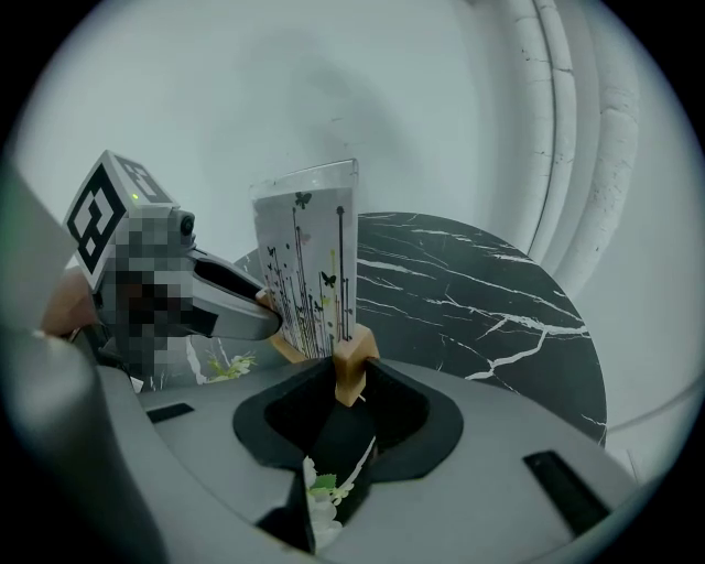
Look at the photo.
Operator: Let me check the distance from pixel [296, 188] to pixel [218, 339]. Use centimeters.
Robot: Around 29.0 cm
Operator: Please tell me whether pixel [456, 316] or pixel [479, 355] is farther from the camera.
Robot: Pixel [456, 316]
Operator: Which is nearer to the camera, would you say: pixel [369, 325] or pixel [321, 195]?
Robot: Pixel [321, 195]
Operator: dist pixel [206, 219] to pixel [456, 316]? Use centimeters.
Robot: Around 71.0 cm
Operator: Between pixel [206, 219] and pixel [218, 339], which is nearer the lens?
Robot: Pixel [218, 339]
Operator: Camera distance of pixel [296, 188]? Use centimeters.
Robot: Around 8.5 cm
